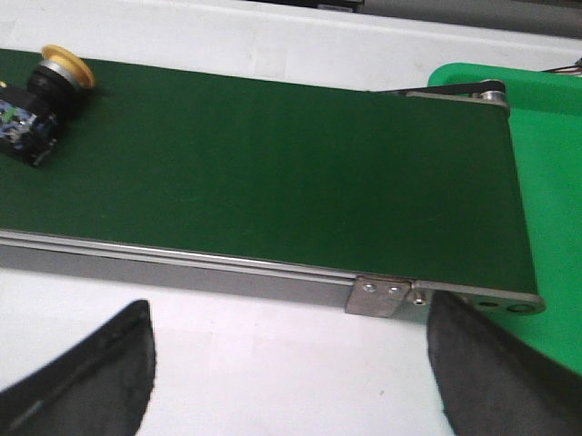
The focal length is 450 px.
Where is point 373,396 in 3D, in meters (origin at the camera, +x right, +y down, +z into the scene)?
(0.057, 0.127, 0.303)

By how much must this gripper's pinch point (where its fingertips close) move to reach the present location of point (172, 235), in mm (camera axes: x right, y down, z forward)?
(-74, -15, 160)

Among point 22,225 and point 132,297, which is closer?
point 22,225

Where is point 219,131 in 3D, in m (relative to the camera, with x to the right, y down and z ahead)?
(-0.048, -0.054, 0.316)

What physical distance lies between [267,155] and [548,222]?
0.788 feet

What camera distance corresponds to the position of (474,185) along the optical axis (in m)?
0.30

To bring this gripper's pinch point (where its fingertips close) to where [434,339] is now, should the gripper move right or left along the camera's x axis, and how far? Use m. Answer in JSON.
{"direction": "right", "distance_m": 0.033}

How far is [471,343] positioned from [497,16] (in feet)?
1.59

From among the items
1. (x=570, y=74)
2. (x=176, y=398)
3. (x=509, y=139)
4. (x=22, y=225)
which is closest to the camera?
(x=22, y=225)

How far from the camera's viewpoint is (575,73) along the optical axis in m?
0.45

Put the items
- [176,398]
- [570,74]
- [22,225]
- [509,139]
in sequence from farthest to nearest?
[570,74]
[509,139]
[176,398]
[22,225]

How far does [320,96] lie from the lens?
1.096 ft

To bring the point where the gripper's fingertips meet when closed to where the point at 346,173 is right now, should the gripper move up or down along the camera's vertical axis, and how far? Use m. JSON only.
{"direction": "up", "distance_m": 0.055}

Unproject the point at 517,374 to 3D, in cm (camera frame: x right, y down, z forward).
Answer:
(3.8, 2.8, 7.5)

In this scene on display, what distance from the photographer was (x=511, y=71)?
410 mm

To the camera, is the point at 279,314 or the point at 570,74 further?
the point at 570,74

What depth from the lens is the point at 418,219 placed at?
0.949 feet

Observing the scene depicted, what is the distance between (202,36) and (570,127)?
0.36 meters

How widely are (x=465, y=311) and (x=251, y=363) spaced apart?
0.23m

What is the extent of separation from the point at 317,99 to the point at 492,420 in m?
0.28

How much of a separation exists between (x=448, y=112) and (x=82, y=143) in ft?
0.85

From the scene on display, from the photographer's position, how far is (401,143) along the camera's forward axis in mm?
317

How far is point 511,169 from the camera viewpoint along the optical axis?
1.019 feet

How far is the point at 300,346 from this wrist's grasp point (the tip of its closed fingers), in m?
0.21

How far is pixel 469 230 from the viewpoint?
287 millimetres

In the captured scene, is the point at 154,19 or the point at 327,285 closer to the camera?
the point at 327,285

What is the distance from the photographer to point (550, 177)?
1.280ft
